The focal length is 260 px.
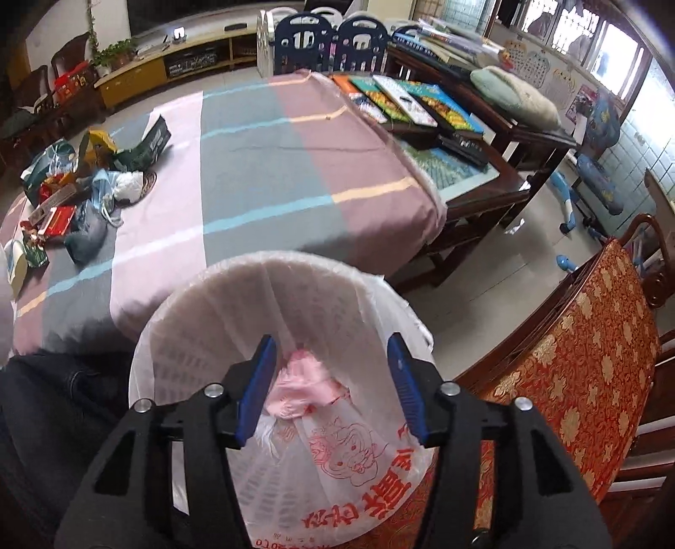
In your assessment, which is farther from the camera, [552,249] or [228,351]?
[552,249]

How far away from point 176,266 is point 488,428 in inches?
11.17

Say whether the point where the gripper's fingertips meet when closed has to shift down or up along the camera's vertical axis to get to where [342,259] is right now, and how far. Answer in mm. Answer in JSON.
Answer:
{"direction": "up", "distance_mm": 53}

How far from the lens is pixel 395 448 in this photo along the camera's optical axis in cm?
19.9

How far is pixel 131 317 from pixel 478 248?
104.3 centimetres

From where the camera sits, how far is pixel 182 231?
258 mm

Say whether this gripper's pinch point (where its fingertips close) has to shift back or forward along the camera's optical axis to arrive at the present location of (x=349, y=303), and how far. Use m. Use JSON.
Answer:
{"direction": "forward", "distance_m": 0.126}

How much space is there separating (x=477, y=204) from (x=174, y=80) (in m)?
2.535

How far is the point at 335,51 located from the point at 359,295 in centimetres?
165.6

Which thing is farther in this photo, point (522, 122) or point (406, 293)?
point (406, 293)

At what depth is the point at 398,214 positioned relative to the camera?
11.83 inches

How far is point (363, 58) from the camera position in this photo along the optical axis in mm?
1241

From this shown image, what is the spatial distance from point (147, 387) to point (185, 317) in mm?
80

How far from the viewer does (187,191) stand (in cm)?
28.8

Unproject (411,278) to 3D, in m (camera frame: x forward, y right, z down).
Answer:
(0.756, 0.232, 0.012)

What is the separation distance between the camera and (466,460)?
0.047m

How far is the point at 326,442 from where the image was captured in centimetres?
27.7

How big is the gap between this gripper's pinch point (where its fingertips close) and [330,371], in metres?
0.236

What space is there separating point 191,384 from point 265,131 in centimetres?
37.6

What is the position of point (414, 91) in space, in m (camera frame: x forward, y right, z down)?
(0.472, 0.184, -0.425)

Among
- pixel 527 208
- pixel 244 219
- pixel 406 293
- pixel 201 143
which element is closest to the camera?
pixel 244 219

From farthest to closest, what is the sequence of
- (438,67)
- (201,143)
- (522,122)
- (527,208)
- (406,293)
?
(527,208) → (406,293) → (438,67) → (522,122) → (201,143)

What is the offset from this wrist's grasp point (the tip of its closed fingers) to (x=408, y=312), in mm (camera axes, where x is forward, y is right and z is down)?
(110, 69, 0)

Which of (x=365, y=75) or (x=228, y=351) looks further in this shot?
(x=365, y=75)

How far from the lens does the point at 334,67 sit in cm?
126.7

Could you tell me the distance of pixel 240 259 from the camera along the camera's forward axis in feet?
0.780

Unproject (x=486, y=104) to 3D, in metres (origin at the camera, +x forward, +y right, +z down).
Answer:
(0.416, 0.341, -0.381)
